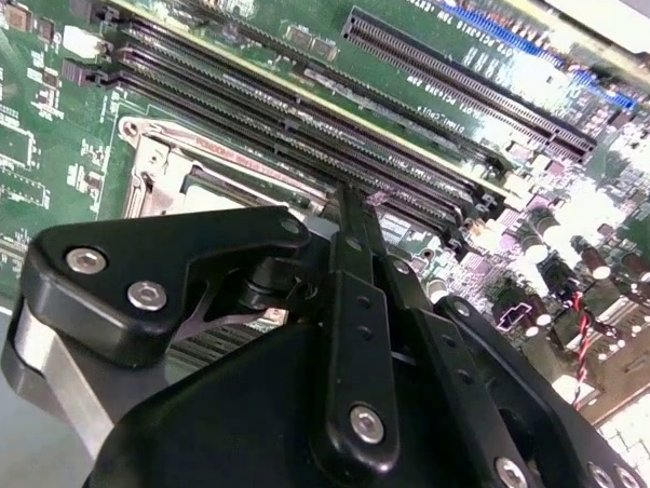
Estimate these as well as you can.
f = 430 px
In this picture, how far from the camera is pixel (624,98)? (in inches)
5.1 inches
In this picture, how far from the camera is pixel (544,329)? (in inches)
7.4 inches
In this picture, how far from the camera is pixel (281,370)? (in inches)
2.9 inches
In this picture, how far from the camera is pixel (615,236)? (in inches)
6.5 inches
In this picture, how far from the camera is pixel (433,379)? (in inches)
3.3 inches
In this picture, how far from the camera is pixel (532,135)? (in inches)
5.4 inches
